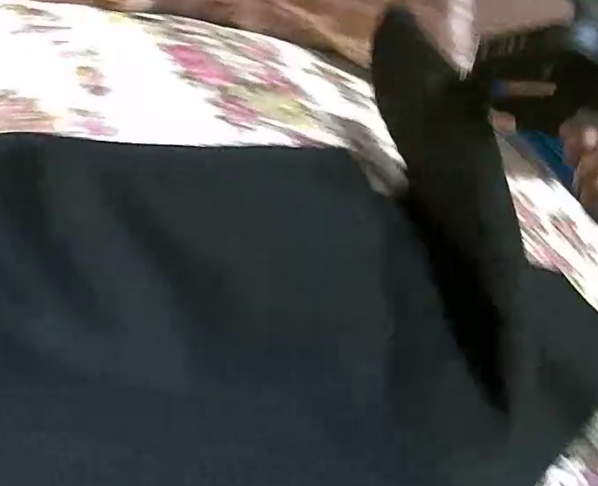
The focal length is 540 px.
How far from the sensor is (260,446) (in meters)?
0.165

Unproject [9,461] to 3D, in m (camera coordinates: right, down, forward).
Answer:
(-0.075, 0.054, 0.116)

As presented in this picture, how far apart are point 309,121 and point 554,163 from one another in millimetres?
579

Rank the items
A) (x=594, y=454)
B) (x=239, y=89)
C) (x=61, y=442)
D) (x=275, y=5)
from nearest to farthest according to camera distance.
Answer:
(x=61, y=442), (x=594, y=454), (x=239, y=89), (x=275, y=5)

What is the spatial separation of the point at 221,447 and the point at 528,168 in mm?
750

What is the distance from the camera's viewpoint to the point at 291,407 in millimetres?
184

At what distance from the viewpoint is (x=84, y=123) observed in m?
0.288

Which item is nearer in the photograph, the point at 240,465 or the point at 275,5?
the point at 240,465

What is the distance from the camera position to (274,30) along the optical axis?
634 millimetres

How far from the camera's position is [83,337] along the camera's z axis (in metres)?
0.155

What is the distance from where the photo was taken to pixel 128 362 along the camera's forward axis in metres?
0.160

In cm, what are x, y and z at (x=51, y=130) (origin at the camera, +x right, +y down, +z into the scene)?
(-12.9, -6.6, 26.6)

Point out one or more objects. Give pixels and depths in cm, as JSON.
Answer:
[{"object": "floral sheet", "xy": [70, 51], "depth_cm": 34.6}]

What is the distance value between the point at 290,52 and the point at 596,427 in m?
0.494

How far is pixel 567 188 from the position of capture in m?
0.829

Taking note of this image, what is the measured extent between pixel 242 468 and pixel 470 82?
0.282 metres

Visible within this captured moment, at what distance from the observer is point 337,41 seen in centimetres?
63.4

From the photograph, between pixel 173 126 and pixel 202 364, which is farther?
pixel 173 126
